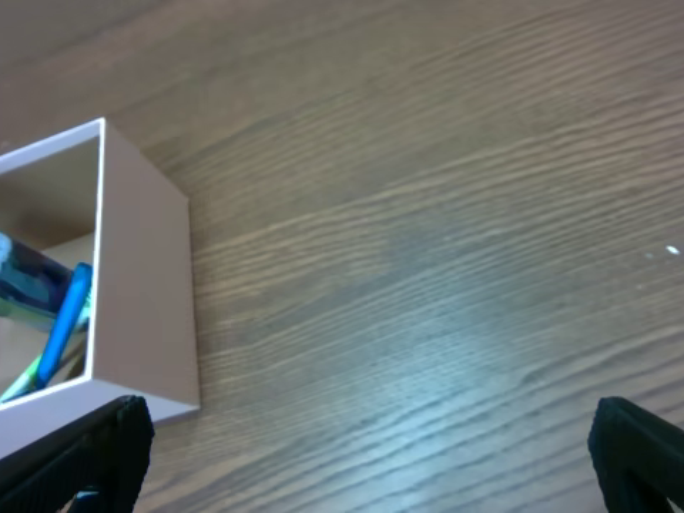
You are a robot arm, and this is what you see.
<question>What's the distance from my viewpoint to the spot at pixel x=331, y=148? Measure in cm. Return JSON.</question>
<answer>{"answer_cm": 39.4}</answer>
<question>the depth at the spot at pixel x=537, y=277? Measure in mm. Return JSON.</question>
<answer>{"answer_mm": 298}</answer>
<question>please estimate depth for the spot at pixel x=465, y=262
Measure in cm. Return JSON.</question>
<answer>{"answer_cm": 31.6}</answer>
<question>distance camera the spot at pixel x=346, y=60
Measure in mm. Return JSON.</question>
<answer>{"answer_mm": 438}</answer>
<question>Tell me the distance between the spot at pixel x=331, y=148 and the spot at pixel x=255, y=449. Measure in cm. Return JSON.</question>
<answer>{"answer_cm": 24.0}</answer>
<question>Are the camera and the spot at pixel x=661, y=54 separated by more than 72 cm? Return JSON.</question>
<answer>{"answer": false}</answer>
